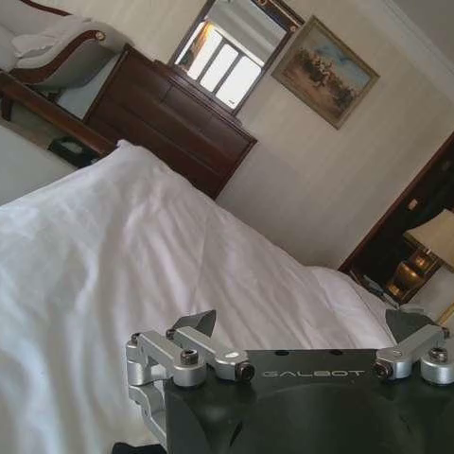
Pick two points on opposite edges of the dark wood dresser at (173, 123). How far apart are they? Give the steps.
Actual span ~ 114.3 cm
Edge pixels: (105, 83), (240, 163)
Span in the image = sqrt((240 - 105)**2 + (163 - 83)**2) = 157 px
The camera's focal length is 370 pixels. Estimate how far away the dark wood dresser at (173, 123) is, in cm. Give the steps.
Distance from the camera = focal length * actual span / span in the image = 370 * 114.3 / 157 = 269.4 cm
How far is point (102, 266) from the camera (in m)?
0.702
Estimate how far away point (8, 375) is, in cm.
41.8
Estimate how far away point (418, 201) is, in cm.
373.1
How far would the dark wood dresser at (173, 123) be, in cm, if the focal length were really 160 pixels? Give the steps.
Distance from the camera = focal length * actual span / span in the image = 160 * 114.3 / 157 = 116.5 cm
